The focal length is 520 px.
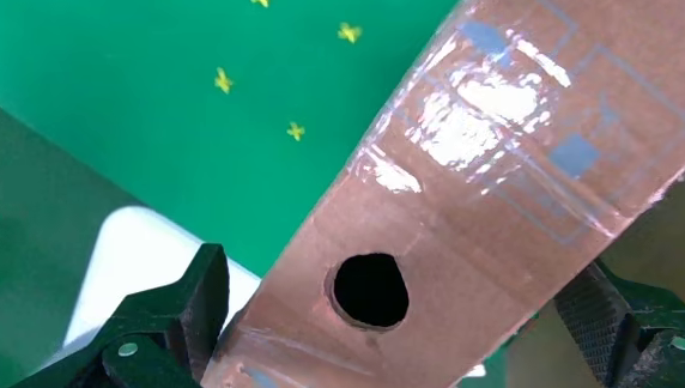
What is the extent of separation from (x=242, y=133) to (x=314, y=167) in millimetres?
59

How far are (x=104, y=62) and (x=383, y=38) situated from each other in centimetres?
21.4

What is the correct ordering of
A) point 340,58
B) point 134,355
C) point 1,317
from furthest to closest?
point 1,317, point 340,58, point 134,355

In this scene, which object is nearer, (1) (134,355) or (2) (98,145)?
(1) (134,355)

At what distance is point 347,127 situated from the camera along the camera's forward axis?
36.3cm

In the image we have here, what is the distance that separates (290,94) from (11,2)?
229 mm

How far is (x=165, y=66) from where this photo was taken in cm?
38.8

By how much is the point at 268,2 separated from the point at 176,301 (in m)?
0.272

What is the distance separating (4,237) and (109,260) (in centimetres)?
12.3

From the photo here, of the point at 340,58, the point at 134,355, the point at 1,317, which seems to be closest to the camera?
the point at 134,355

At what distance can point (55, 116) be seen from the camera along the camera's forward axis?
1.424 ft

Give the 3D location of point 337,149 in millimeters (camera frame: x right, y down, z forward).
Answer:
(-4, -31, 371)

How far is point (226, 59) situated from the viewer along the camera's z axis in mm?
371

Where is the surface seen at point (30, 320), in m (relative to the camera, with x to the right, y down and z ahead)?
(-0.329, 0.134, 0.551)

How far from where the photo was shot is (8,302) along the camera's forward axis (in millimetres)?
549

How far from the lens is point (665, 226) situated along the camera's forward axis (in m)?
0.323

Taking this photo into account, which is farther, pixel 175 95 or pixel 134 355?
pixel 175 95

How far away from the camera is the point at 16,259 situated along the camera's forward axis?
1.696 ft

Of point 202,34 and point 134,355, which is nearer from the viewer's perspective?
point 134,355

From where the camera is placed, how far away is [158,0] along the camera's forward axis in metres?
0.371

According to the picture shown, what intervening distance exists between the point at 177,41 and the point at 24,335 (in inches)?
15.51

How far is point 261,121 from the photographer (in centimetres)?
38.0

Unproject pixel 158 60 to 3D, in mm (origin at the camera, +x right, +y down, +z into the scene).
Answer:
(-132, -96, 388)
